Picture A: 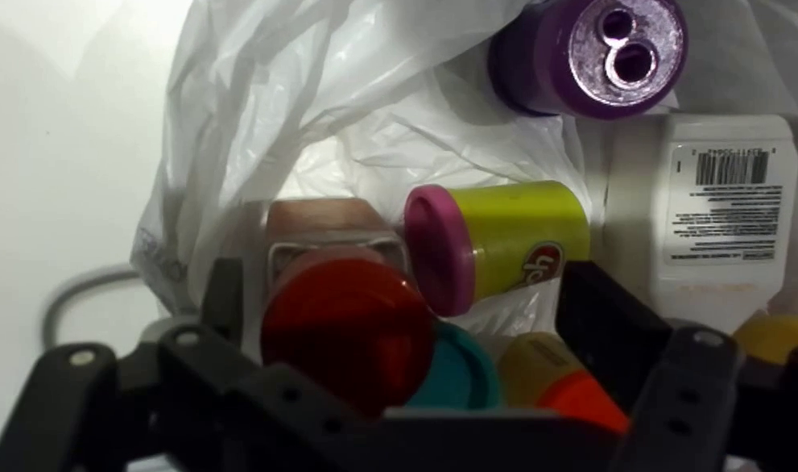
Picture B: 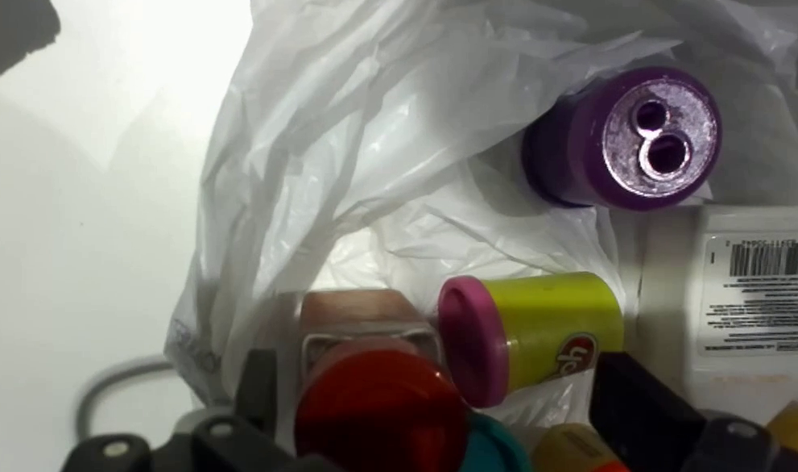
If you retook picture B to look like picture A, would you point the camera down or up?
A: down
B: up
A
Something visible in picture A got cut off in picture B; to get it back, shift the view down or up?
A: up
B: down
B
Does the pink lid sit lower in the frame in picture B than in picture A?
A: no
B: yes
B
